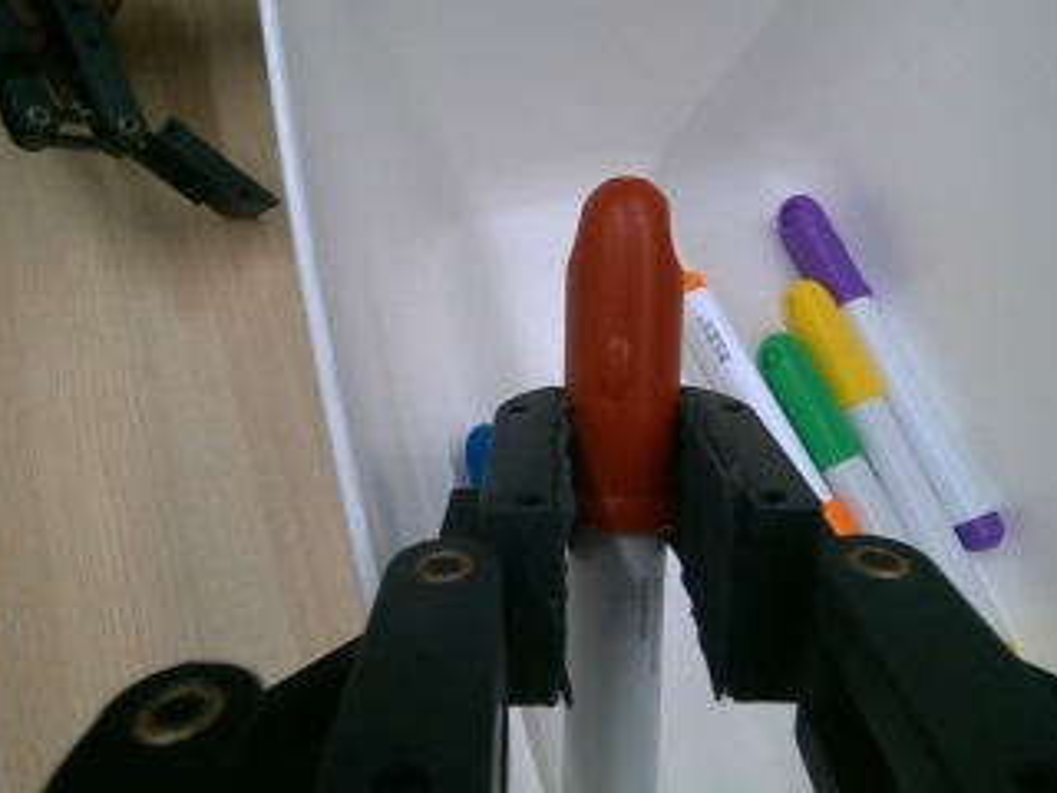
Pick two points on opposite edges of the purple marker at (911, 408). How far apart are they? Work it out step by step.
True size ≈ 12.9 cm
Opposite edges: (789, 204), (993, 544)
Size in pixels = √((993 − 789)² + (544 − 204)²) = 397 px
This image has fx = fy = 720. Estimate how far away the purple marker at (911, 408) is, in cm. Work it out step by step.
Distance from the camera = focal length × true size ÷ size in pixels = 720 × 12.9 ÷ 397 = 23.4 cm
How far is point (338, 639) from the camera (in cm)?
20.8
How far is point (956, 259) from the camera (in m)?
0.22
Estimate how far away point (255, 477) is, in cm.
22.2
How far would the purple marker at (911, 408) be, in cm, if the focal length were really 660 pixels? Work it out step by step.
Distance from the camera = focal length × true size ÷ size in pixels = 660 × 12.9 ÷ 397 = 21.4 cm
